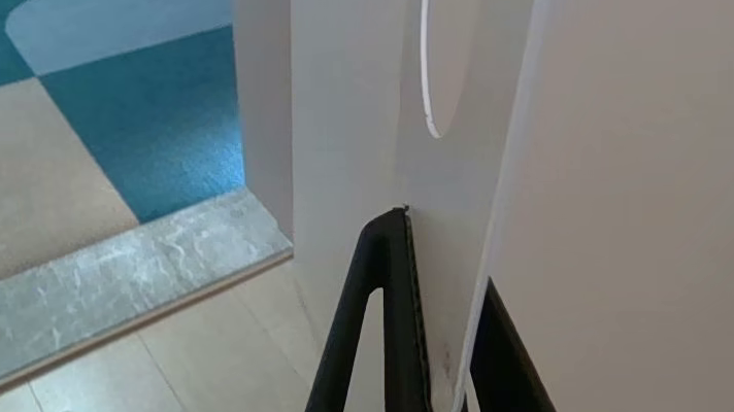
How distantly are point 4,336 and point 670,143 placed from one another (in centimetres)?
117.8

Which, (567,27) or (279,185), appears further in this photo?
(279,185)

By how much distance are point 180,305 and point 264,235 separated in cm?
23.7

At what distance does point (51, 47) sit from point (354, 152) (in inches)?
57.85

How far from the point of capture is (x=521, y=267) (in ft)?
1.627

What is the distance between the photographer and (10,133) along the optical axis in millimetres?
1620

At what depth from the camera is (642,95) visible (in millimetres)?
352

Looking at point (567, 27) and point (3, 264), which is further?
point (3, 264)

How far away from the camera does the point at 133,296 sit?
1251 millimetres

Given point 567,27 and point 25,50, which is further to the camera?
point 25,50

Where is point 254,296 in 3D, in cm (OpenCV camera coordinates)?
(-22.0, 17.7, 128.6)

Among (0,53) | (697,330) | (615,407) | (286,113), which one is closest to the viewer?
(697,330)

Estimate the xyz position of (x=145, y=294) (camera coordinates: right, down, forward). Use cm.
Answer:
(-42.4, 17.0, 125.7)

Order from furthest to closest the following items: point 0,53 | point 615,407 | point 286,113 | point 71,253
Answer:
1. point 0,53
2. point 71,253
3. point 286,113
4. point 615,407

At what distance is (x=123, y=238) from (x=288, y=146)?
45.0cm

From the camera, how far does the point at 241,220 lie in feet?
4.656

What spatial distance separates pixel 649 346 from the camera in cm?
37.9

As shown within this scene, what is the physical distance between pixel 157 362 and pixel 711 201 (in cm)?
103.5

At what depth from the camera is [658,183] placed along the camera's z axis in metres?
0.351

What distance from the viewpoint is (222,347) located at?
46.92 inches

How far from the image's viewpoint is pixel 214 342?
119.8cm

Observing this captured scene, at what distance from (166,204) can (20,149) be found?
42.1 cm

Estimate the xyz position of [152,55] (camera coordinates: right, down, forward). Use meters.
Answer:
(-0.608, -0.423, 1.914)
